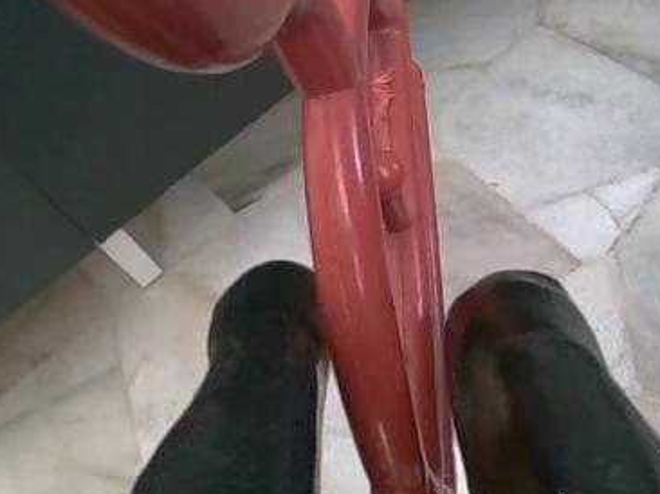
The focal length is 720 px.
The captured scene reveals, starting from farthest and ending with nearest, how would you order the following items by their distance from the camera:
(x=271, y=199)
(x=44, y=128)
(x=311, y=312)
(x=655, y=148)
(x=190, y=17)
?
(x=271, y=199) → (x=655, y=148) → (x=44, y=128) → (x=311, y=312) → (x=190, y=17)

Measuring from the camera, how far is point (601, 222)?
825mm

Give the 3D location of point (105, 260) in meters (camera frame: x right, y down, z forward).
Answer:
(-0.303, 0.020, 0.984)

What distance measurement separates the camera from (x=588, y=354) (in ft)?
0.26

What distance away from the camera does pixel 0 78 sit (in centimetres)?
58.9

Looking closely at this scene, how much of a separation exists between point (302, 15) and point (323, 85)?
1.1 cm

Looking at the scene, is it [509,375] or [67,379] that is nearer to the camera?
[509,375]

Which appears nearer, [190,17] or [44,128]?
[190,17]

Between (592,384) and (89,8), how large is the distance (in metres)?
0.06

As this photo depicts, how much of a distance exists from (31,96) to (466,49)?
0.60 m

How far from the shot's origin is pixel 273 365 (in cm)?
7.5

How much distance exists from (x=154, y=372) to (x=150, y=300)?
0.329ft

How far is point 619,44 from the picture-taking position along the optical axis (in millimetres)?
933

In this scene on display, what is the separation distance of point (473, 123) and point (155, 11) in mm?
905

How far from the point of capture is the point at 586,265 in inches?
31.70

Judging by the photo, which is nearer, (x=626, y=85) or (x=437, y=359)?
(x=437, y=359)

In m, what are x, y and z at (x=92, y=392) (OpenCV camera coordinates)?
(-0.292, 0.181, 0.891)

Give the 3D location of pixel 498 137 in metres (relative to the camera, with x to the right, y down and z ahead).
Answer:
(0.214, -0.136, 0.916)

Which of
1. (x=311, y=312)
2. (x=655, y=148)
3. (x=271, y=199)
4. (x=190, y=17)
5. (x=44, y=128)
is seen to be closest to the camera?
(x=190, y=17)

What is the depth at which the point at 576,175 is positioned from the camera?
33.92 inches

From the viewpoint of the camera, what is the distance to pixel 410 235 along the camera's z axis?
0.347 feet

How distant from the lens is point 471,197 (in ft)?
2.91
